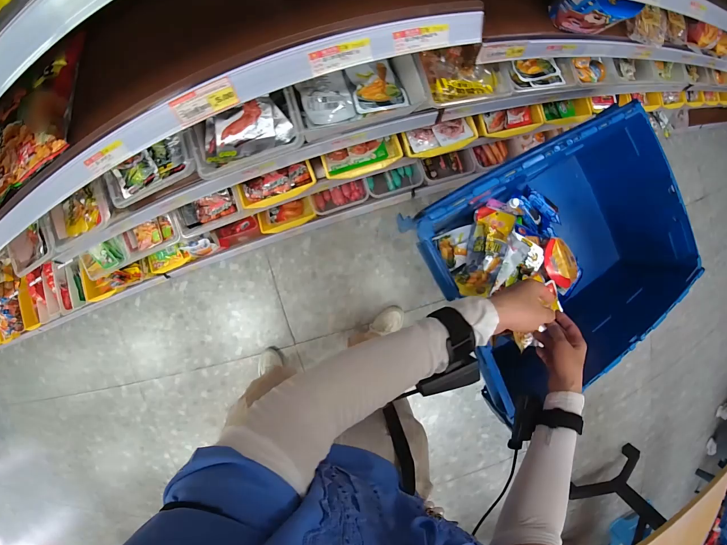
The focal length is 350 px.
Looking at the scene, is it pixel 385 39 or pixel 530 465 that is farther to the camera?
pixel 530 465

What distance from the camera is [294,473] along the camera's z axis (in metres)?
0.192

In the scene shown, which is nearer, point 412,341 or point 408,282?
point 412,341

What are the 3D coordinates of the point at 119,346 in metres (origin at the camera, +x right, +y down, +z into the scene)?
(-1.092, 0.340, 1.253)

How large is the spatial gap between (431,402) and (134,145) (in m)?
1.251

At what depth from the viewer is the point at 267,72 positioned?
0.300 metres

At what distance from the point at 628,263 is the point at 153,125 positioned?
3.377 feet

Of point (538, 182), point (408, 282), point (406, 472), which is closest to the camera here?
point (406, 472)

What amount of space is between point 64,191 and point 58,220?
228 mm

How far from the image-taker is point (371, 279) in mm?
1240

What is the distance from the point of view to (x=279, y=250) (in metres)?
1.244

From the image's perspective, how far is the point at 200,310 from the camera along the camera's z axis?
1256 millimetres

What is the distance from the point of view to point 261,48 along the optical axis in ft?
0.910

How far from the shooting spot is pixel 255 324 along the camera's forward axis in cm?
126.7

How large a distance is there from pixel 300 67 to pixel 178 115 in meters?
0.139

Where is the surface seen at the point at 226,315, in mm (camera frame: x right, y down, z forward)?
(-521, 167, 1247)

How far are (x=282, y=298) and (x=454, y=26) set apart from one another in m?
1.086

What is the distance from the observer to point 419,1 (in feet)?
0.904

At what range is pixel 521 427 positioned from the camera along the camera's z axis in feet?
1.374

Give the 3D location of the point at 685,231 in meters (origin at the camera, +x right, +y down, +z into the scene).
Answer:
(0.735, -0.089, 0.530)

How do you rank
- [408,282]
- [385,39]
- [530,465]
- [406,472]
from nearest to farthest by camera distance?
[385,39], [530,465], [406,472], [408,282]

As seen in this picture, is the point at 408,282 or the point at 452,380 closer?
the point at 452,380

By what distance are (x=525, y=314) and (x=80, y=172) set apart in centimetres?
54.2
